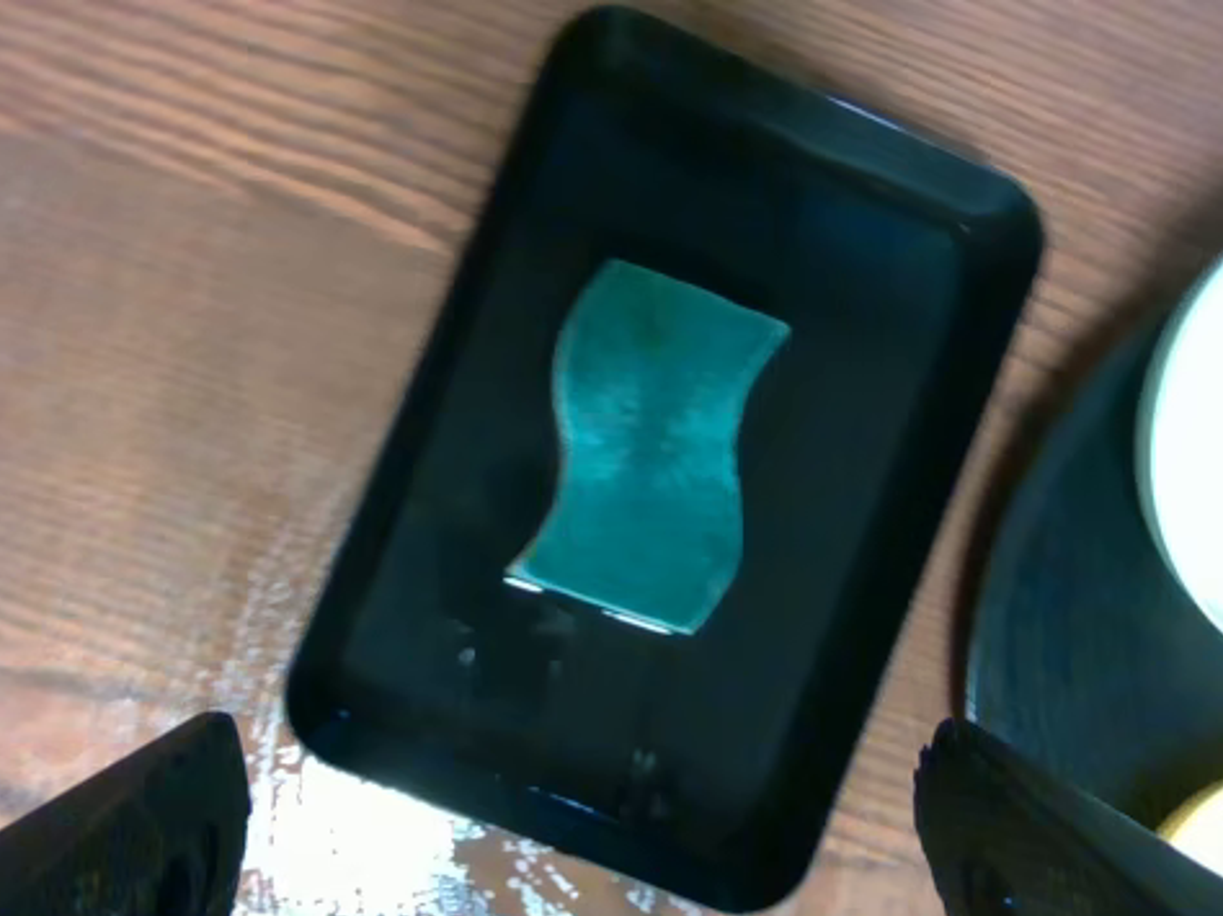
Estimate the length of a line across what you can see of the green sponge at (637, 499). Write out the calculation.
Physical size ≈ 11.5 cm
Opposite edges: (613, 616), (684, 285)
Apparent size = sqrt((684 - 613)^2 + (616 - 285)^2) = 339 px
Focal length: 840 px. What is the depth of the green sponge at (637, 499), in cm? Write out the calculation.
Depth = focal length * physical size / apparent size = 840 * 11.5 / 339 = 28.5 cm
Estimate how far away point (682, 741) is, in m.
0.316
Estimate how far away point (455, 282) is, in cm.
27.9
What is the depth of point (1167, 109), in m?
0.335
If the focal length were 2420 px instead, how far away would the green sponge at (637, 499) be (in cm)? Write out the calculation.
Depth = focal length * physical size / apparent size = 2420 * 11.5 / 339 = 82.1 cm
